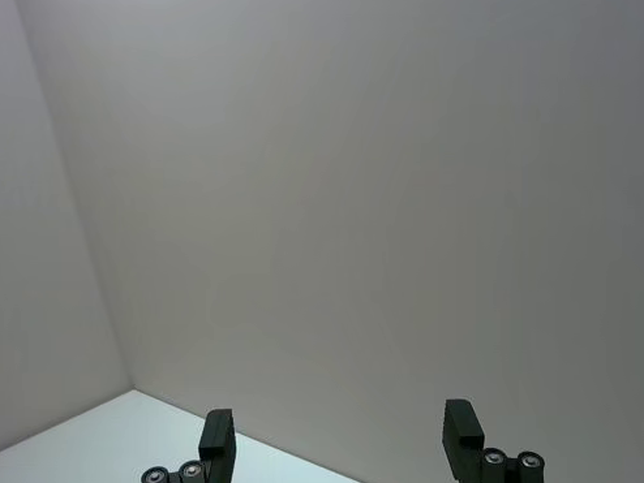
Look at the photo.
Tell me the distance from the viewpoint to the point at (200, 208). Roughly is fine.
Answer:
roughly 25 in
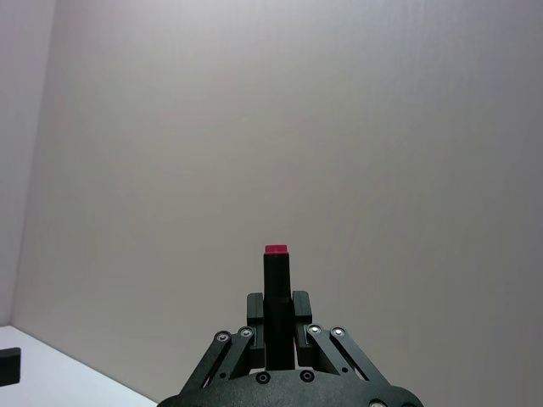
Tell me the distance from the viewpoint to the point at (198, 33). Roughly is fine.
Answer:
roughly 21 in
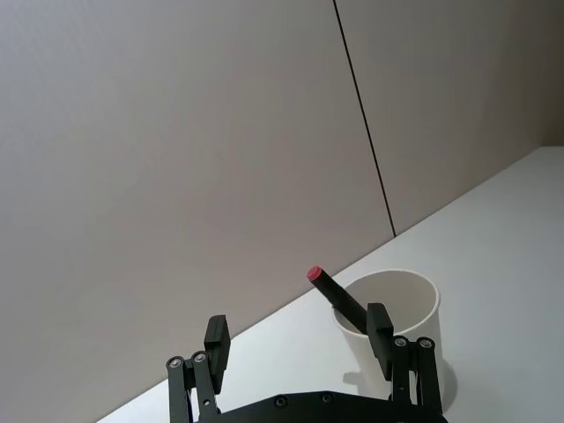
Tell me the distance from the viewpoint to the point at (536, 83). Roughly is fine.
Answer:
roughly 27 in
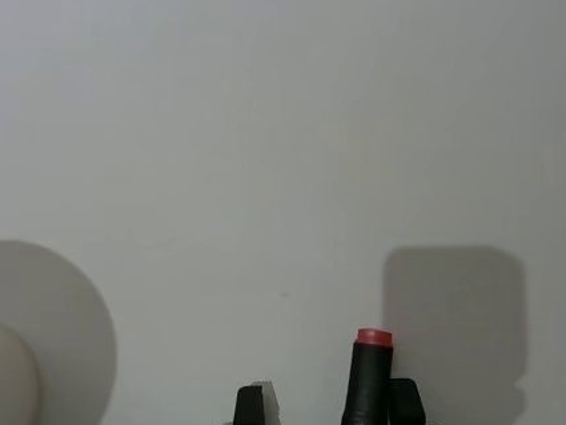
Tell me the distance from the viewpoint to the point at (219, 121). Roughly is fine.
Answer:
roughly 8 in
